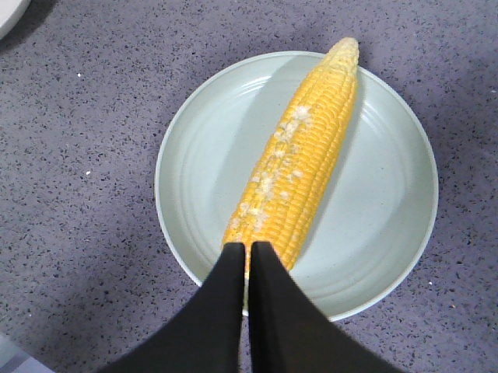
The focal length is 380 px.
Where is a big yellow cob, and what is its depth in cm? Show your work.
Position in the image: (277, 207)
Opposite edges: (267, 143), (332, 170)
Size in pixels = sqrt((332 - 267)^2 + (170 - 143)^2) = 70 px
Physical size: about 4.7 cm
Depth = focal length * physical size / size in pixels = 380 * 4.7 / 70 = 25.5 cm
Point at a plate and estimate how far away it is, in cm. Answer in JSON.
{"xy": [369, 236], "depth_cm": 26.1}
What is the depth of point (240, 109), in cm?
30.0
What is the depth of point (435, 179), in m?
0.259
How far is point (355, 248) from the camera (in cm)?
25.9
